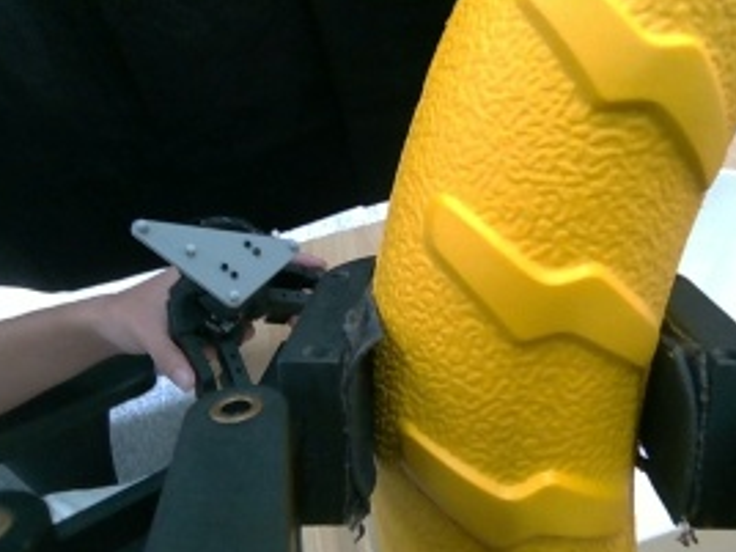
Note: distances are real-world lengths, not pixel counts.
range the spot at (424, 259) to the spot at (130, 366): 55.8 centimeters
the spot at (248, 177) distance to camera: 142.0 centimeters
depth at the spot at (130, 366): 58.0 centimeters
